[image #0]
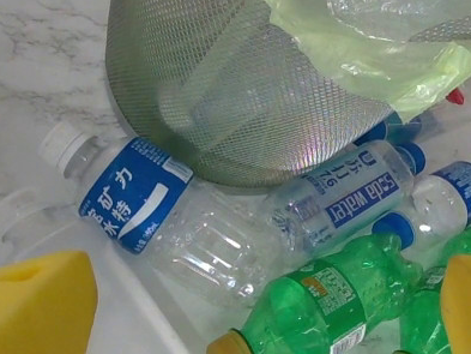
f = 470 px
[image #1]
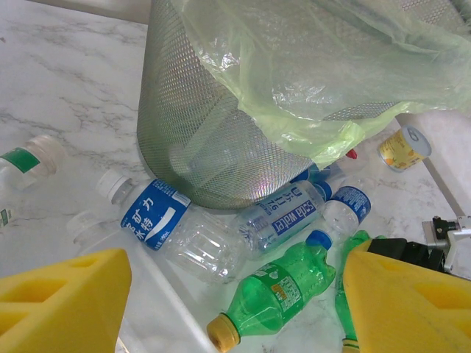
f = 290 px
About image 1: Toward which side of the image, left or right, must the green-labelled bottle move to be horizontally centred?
Right
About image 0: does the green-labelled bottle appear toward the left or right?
Right
